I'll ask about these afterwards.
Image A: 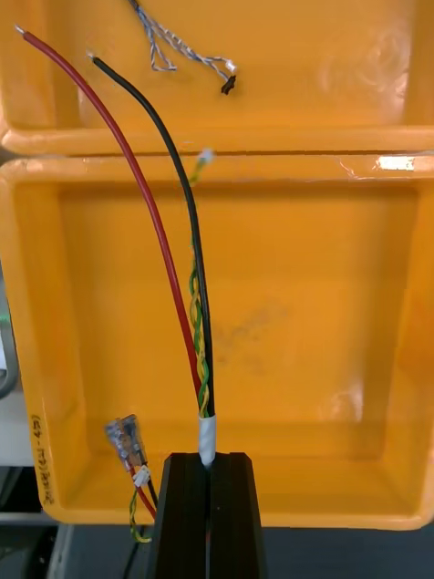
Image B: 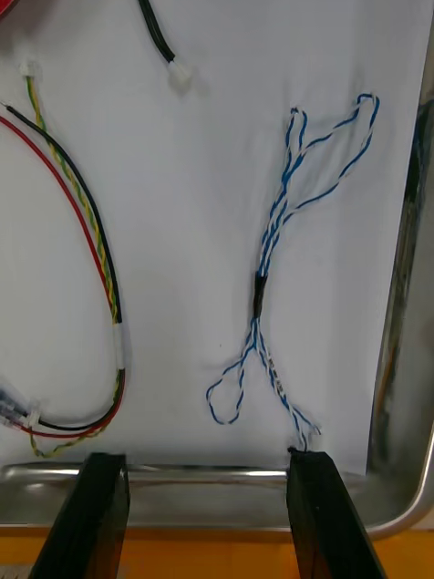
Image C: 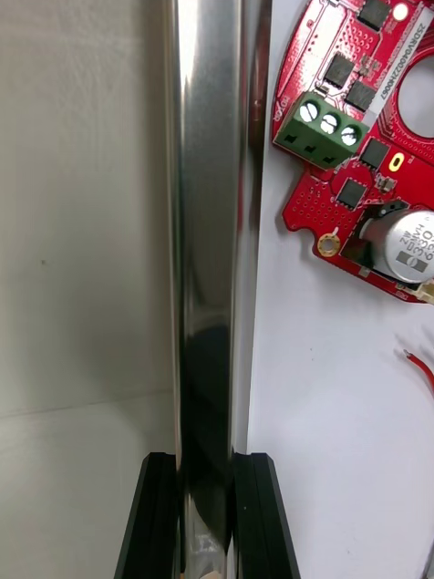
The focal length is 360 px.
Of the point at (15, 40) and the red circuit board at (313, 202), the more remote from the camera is the red circuit board at (313, 202).
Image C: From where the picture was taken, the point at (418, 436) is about 140mm away.
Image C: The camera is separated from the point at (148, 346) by 106mm.
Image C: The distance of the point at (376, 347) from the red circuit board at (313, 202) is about 58mm.
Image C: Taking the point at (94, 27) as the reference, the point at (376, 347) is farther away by 47mm.
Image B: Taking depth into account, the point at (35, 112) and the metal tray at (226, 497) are 198mm apart.
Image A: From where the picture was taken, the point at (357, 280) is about 321mm away.
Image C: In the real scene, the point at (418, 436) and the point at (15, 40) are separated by 177mm, point to point.
